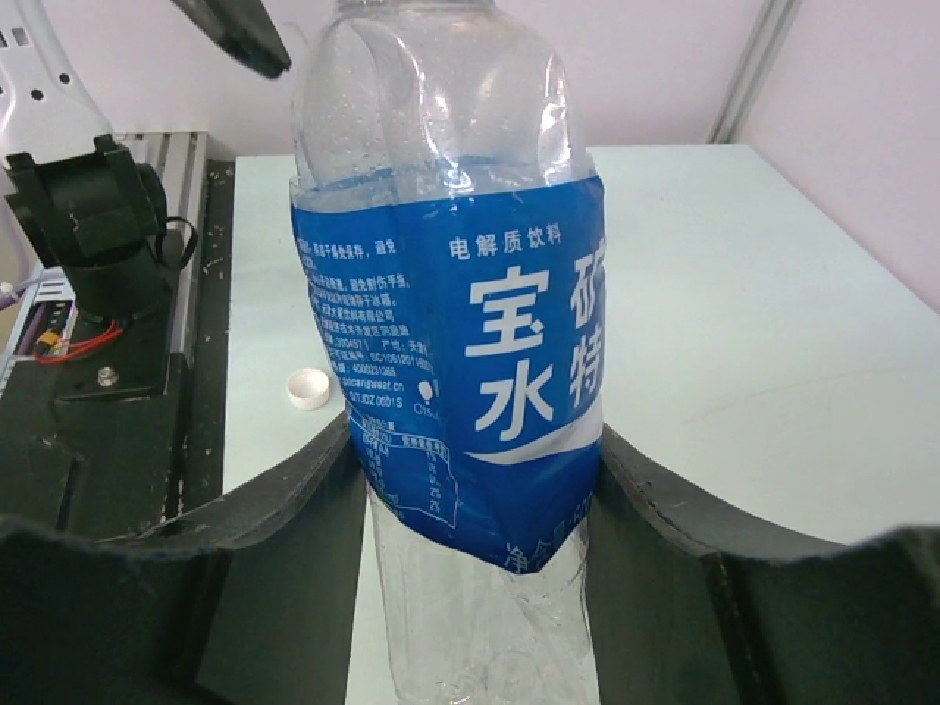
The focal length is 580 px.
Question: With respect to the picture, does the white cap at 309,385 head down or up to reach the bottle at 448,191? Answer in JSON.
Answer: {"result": "up"}

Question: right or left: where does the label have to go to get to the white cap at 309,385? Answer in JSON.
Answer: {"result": "left"}

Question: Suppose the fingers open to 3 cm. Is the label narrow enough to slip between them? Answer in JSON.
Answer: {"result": false}

